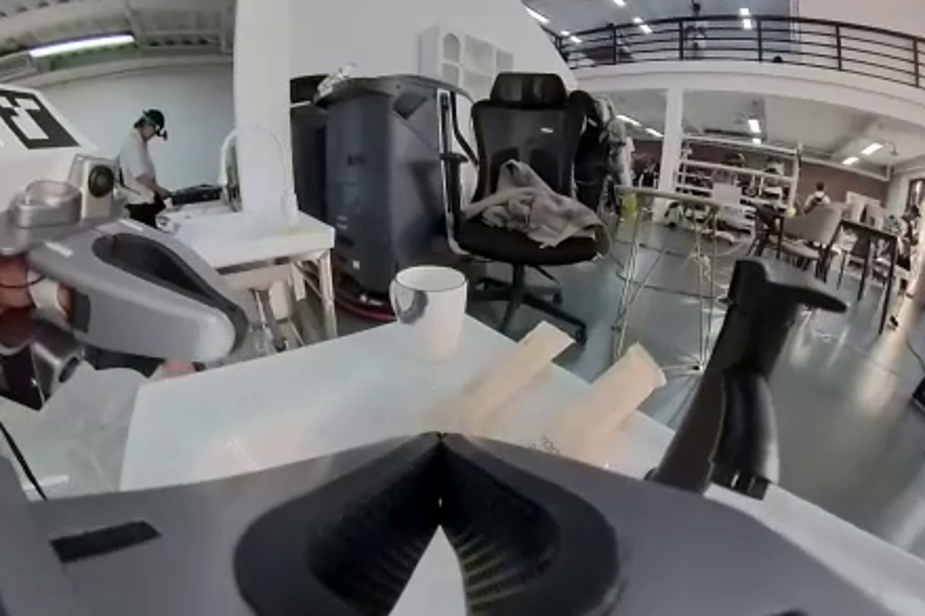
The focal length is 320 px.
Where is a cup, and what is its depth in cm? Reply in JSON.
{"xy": [427, 310], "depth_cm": 31.0}
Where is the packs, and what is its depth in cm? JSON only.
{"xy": [509, 375], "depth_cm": 30.1}
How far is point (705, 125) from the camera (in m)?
4.800
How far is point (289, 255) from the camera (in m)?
0.840
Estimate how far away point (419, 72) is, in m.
2.529
